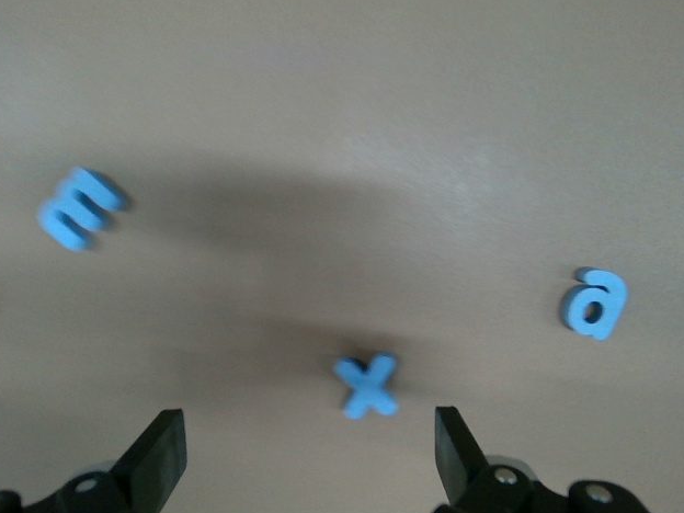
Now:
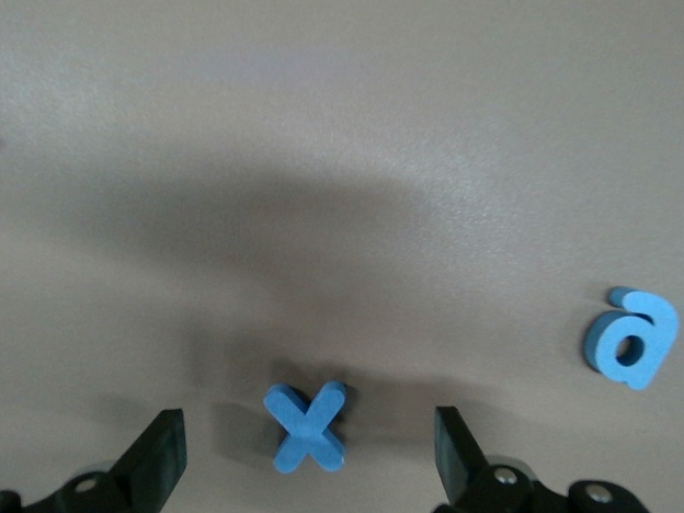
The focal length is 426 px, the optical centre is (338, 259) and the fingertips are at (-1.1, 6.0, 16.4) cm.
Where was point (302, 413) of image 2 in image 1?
[361, 375]
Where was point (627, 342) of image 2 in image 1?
[591, 306]
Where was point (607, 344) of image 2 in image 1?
[576, 309]
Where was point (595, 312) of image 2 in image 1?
[567, 287]
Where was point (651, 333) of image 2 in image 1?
[607, 299]
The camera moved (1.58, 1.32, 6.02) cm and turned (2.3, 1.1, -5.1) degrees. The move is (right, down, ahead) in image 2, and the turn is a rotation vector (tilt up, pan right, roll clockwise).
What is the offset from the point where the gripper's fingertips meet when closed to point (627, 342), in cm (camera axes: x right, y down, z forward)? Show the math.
Same point in image 1: (591, 306)
Lens distortion: small
Without the rotation = (591, 306) rotated by (-2.3, -1.1, 5.1) degrees = (576, 345)
Parallax in x = 576 - 627 = -51 px
Pixels from centre = 576 - 338 = 238 px
Depth = (focal length * move right - pixels from centre * move ahead) / parallax = (426 * 1.58 - 238 * 6.02) / (-51) = (673.08 - 1432.76) / (-51) = -759.68 / (-51) = 14.9 cm
Right of the camera ≈ 10.3 cm
Down from the camera ≈ 2.9 cm
Offset = (right, down, depth) - fingertips = (10.3, 2.9, 14.9) - (-1.1, 6.0, 16.4) = (11.4, -3.1, -1.5) cm
Would closing now pinch that exact spot? no
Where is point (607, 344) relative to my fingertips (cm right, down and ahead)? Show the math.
Same point in image 1: (576, 309)
Lens distortion: small
Without the rotation = (576, 309) rotated by (-2.3, -1.1, 5.1) degrees = (561, 346)
Parallax in x = 561 - 607 = -46 px
Pixels from centre = 561 - 338 = 223 px
Depth = (focal length * move right - pixels from centre * move ahead) / parallax = (426 * 1.58 - 223 * 6.02) / (-46) = (673.08 - 1342.46) / (-46) = -669.38 / (-46) = 14.6 cm
Right of the camera = (x - centre x) * depth / focal length = (607 - 338) * 14.6 / 426 = 9.2 cm
Down from the camera = (y - centre y) * depth / focal length = (344 - 259) * 14.6 / 426 = 2.9 cm
Offset = (right, down, depth) - fingertips = (9.2, 2.9, 14.6) - (-1.1, 6.0, 16.4) = (10.3, -3.1, -1.8) cm
Would closing now pinch that exact spot? no
